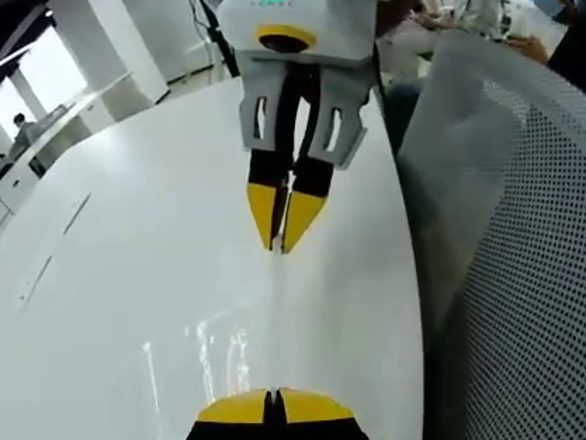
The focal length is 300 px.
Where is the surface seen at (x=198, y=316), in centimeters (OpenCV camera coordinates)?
(-8.6, 8.8, 25.4)

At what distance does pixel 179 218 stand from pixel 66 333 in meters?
0.218

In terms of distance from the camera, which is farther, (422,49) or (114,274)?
(422,49)

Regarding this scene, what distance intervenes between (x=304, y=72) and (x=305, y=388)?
216 millimetres

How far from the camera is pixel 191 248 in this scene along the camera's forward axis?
1.052 feet

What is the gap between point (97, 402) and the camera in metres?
0.205

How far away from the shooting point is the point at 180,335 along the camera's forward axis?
0.799 feet

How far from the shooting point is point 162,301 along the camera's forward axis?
0.277m

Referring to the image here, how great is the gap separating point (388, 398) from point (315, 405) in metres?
0.115

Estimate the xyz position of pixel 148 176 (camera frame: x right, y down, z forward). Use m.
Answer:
(-0.257, -0.084, 0.489)

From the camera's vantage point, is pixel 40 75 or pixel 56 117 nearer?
pixel 56 117

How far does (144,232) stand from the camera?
372 millimetres

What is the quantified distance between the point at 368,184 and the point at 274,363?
0.208 metres

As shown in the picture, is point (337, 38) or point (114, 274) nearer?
point (337, 38)

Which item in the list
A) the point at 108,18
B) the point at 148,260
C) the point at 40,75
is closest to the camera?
the point at 148,260

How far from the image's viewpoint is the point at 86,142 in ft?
3.012

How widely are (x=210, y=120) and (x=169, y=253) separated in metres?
0.360

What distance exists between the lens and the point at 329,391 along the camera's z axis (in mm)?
182

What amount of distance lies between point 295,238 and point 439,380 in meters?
0.149

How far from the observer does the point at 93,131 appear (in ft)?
8.523

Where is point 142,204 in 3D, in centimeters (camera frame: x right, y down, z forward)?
(-23.3, -2.9, 42.3)

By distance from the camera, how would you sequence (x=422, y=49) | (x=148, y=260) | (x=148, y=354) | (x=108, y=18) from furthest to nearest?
(x=108, y=18)
(x=422, y=49)
(x=148, y=260)
(x=148, y=354)

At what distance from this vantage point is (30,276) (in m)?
0.403
